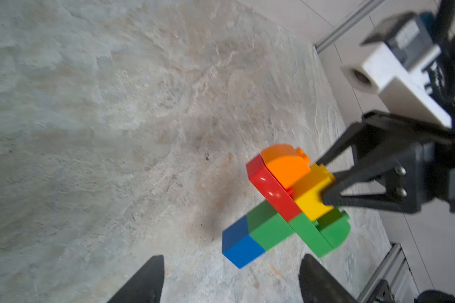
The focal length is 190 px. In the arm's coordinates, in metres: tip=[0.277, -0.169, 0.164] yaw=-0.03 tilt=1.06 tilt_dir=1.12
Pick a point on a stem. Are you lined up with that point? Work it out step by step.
Stem: pixel (250, 234)
Going straight down, the gripper lands at: (149, 257)
Gap right in the image ≈ 0.078 m
Gap up in the image ≈ 0.019 m
Image right, in the arm's axes = (cos(yaw), sin(yaw)) = (cos(-0.03), sin(-0.03)) = (1.000, -0.030)
Image up, in the arm's axes = (-sin(yaw), cos(yaw)) = (0.030, 1.000)
Move = gap right * image right + gap up * image up = 0.078 * (1.000, -0.030) + 0.019 * (0.030, 1.000) = (0.079, 0.017) m
Target = tip + move = (0.277, -0.169) + (0.079, 0.017) = (0.356, -0.152) m
Length of the move = sqrt(0.079^2 + 0.017^2) = 0.081 m
Lined up (within 0.02 m)? 0.081 >= 0.02, so no
